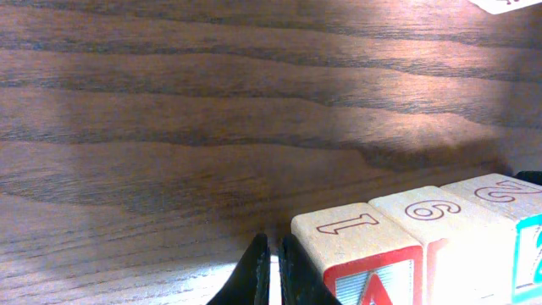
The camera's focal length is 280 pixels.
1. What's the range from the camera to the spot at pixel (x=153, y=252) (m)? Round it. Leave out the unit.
0.09
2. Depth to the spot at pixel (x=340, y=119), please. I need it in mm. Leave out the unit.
92
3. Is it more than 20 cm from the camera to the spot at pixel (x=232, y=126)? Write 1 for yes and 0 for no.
0
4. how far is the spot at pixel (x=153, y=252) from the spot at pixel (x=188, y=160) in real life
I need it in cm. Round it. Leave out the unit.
3
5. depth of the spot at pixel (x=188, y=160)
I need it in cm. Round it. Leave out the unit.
8
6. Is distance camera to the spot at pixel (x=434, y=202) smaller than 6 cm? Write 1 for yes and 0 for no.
0
